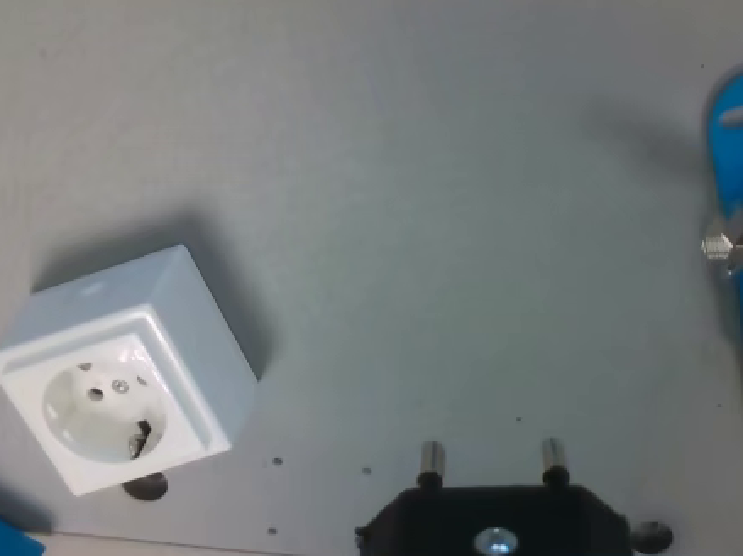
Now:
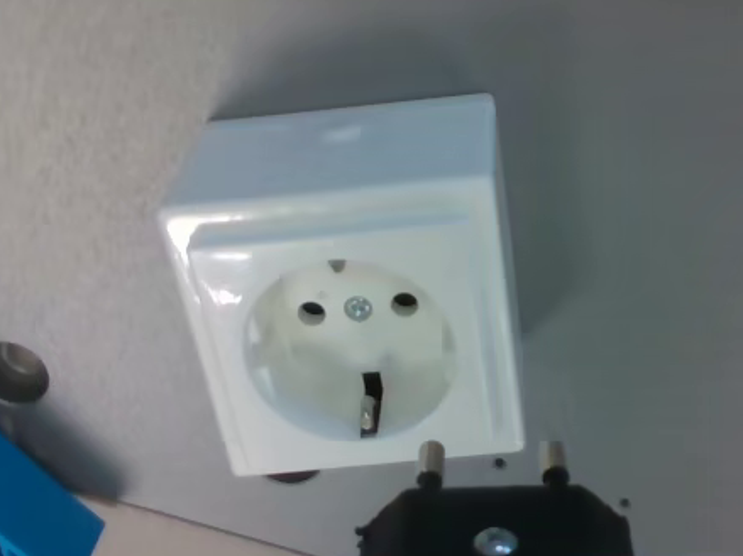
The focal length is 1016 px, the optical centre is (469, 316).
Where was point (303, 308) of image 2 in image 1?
[90, 392]
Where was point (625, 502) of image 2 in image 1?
[367, 472]
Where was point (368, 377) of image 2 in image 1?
[141, 424]
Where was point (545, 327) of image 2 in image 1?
[270, 371]
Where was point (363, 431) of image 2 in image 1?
[132, 456]
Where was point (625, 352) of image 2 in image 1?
[325, 376]
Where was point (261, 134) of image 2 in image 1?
[52, 297]
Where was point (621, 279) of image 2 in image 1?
[304, 333]
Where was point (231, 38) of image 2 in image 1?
[27, 246]
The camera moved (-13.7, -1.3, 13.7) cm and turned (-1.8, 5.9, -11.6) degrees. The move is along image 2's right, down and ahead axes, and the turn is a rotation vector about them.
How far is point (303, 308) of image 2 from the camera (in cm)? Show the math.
Same point in image 1: (90, 392)
Lens distortion: small
Without the rotation = (90, 392) rotated by (1.8, -5.9, 11.6) degrees = (-38, 271)
Shift in x = -38 - 303 = -341 px
Pixels from centre = -38 - 469 = -507 px
Depth = (focal length * move right - pixels from centre * move ahead) / shift = (1016 * (-13.7) - (-507) * 13.7) / (-341) = (-13919.2 - (-6945.9)) / (-341) = -6973.3 / (-341) = 20.4 cm
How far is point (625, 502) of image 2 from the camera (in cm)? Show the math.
Same point in image 1: (367, 472)
Lens distortion: small
Without the rotation = (367, 472) rotated by (1.8, -5.9, 11.6) degrees = (234, 407)
Shift in x = 234 - 625 = -391 px
Pixels from centre = 234 - 469 = -235 px
Depth = (focal length * move right - pixels from centre * move ahead) / shift = (1016 * (-13.7) - (-235) * 13.7) / (-391) = (-13919.2 - (-3219.5)) / (-391) = -10699.7 / (-391) = 27.4 cm
